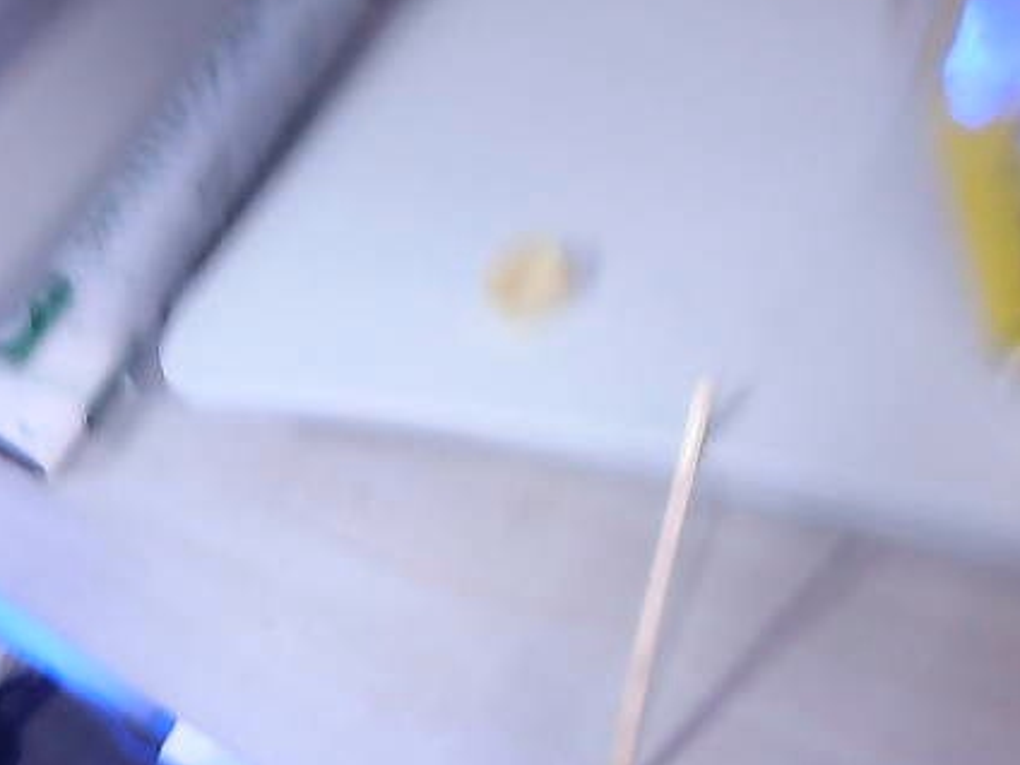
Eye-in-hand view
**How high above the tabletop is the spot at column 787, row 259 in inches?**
2.1 inches

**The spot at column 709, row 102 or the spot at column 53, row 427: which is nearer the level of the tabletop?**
The spot at column 53, row 427

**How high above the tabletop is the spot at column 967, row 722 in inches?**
0.0 inches

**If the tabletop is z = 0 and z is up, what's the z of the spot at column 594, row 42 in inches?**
2.0 inches

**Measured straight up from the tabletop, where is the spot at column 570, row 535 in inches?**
0.0 inches

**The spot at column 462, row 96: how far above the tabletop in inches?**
2.1 inches

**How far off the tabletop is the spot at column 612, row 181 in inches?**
2.1 inches

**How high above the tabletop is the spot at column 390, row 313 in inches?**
2.2 inches

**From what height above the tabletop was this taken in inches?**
12.5 inches

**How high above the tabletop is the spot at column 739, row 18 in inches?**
2.0 inches

